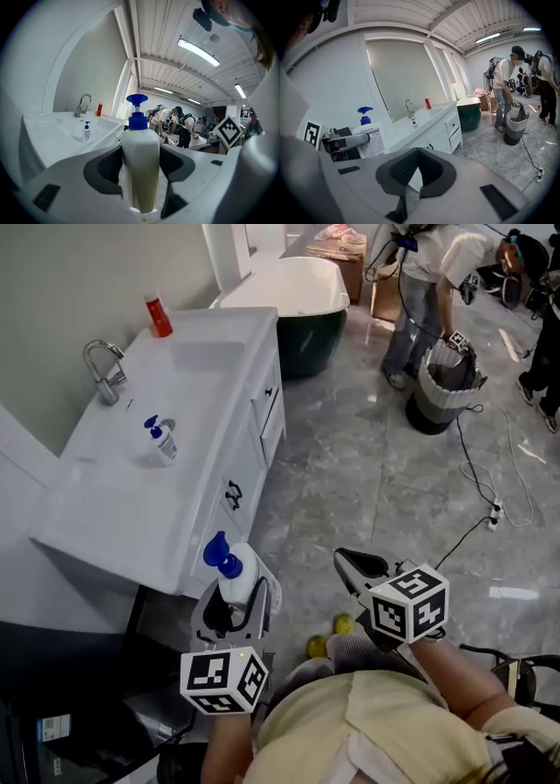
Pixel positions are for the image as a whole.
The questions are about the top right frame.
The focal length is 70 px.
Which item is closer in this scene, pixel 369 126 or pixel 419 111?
pixel 369 126

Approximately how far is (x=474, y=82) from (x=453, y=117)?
4141mm

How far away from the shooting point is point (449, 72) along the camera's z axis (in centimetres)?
201.6

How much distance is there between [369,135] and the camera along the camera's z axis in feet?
0.45

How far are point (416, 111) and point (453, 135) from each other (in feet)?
2.24

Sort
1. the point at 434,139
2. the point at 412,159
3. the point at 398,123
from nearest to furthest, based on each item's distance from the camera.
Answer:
the point at 412,159, the point at 434,139, the point at 398,123

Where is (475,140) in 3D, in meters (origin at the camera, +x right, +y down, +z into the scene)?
(1.002, 0.486, 0.929)

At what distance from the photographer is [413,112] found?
0.90m

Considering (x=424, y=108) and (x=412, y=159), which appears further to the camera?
(x=424, y=108)

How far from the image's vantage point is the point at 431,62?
1528mm

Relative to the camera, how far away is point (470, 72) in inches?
118.48

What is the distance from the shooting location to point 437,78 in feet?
5.31

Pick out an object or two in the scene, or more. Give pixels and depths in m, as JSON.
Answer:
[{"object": "held bottle", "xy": [371, 135], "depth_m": 0.146}]

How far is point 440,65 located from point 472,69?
3.19m

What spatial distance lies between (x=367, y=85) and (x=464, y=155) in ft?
5.45

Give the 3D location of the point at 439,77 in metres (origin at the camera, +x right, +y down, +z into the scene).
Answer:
(0.536, -0.977, 1.651)

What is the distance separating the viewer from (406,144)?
41.5 centimetres

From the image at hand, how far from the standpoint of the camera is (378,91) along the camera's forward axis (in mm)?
741
